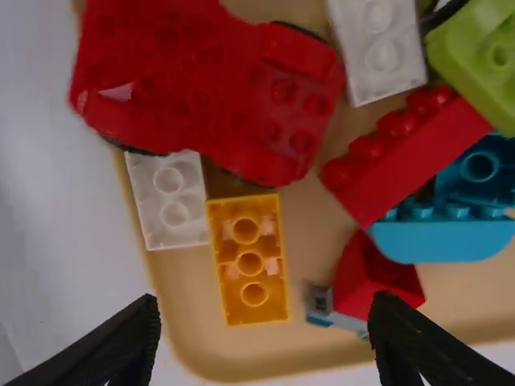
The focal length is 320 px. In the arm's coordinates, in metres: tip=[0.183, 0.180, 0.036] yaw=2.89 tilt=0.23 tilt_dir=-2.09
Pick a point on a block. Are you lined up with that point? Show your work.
Block: pixel (417, 140)
Spot straight below the gripper: (259, 248)
Error right in the image ≈ 0.063 m
Error up in the image ≈ 0.048 m
Image right, in the arm's axes = (cos(yaw), sin(yaw)) = (cos(2.89), sin(2.89)) = (-0.969, 0.249)
Image up, in the arm's axes = (-sin(yaw), cos(yaw)) = (-0.249, -0.969)
Move = error right × image right + error up × image up = 0.063 × (-0.969, 0.249) + 0.048 × (-0.249, -0.969) = (-0.073, -0.031) m
Goal = tip + move = (0.183, 0.180) + (-0.073, -0.031) = (0.110, 0.149) m
Length of the move = √((-0.073)² + (-0.031)²) = 0.079 m
Lined up (within 0.02 m)? 0.079 ≥ 0.02, so no
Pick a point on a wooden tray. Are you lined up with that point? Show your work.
Wooden tray: pixel (471, 301)
Spot straight below the gripper: (259, 248)
Error right in the image ≈ 0.124 m
Error up in the image ≈ -0.047 m
Image right, in the arm's axes = (cos(yaw), sin(yaw)) = (cos(2.89), sin(2.89)) = (-0.969, 0.249)
Image up, in the arm's axes = (-sin(yaw), cos(yaw)) = (-0.249, -0.969)
Move = error right × image right + error up × image up = 0.124 × (-0.969, 0.249) + (-0.047) × (-0.249, -0.969) = (-0.108, 0.076) m
Goal = tip + move = (0.183, 0.180) + (-0.108, 0.076) = (0.075, 0.256) m
Length of the move = √((-0.108)² + 0.076²) = 0.132 m
Lined up (within 0.02 m)? 0.132 ≥ 0.02, so no
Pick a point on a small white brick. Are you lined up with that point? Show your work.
Small white brick: pixel (376, 31)
Spot straight below the gripper: (259, 248)
Error right in the image ≈ 0.049 m
Error up in the image ≈ 0.090 m
Image right, in the arm's axes = (cos(yaw), sin(yaw)) = (cos(2.89), sin(2.89)) = (-0.969, 0.249)
Image up, in the arm's axes = (-sin(yaw), cos(yaw)) = (-0.249, -0.969)
Move = error right × image right + error up × image up = 0.049 × (-0.969, 0.249) + 0.090 × (-0.249, -0.969) = (-0.070, -0.075) m
Goal = tip + move = (0.183, 0.180) + (-0.070, -0.075) = (0.113, 0.105) m
Length of the move = √((-0.070)² + (-0.075)²) = 0.103 m
Lined up (within 0.02 m)? 0.103 ≥ 0.02, so no
